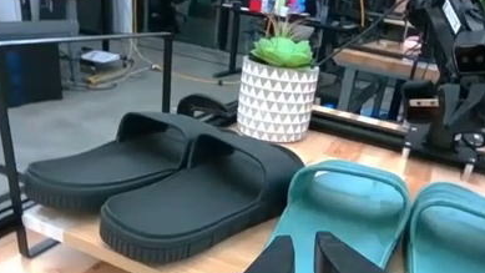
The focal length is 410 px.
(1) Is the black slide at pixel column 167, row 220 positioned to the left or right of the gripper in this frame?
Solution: Looks like left.
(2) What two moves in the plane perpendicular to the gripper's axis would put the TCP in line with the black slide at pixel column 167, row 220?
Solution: Move 82 mm to the left and 73 mm down.
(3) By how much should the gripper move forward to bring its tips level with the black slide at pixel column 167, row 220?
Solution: About 173 mm along the axis.
